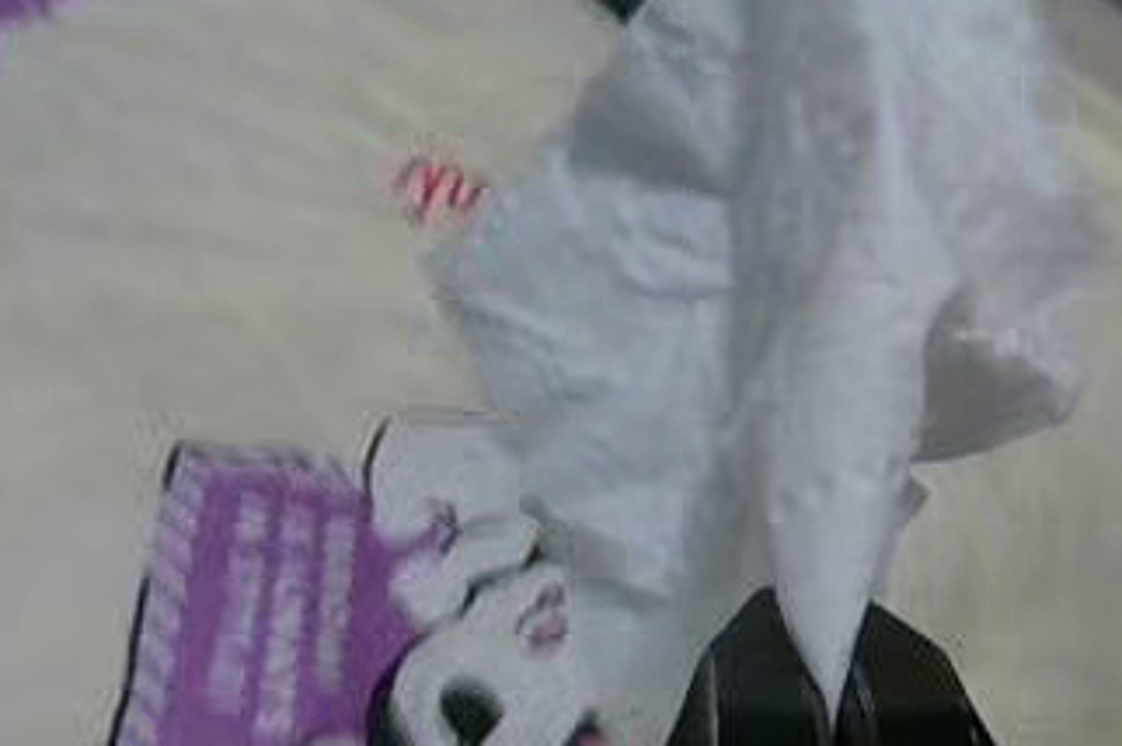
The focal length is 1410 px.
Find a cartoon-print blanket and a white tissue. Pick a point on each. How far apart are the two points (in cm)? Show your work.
Cartoon-print blanket: at (26, 169), depth ≈ 53.7 cm
White tissue: at (782, 277), depth ≈ 12.9 cm
Offset in the image plane ≈ 27.9 cm
Depth offset = 53.7 - 12.9 = 40.8 cm
Total distance = sqrt(offset in the image plane^2 + depth offset^2) = sqrt(27.9^2 + 40.8^2) = 49.4 cm
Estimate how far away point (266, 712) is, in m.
0.393
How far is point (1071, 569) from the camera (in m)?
0.518
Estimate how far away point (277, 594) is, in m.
0.422
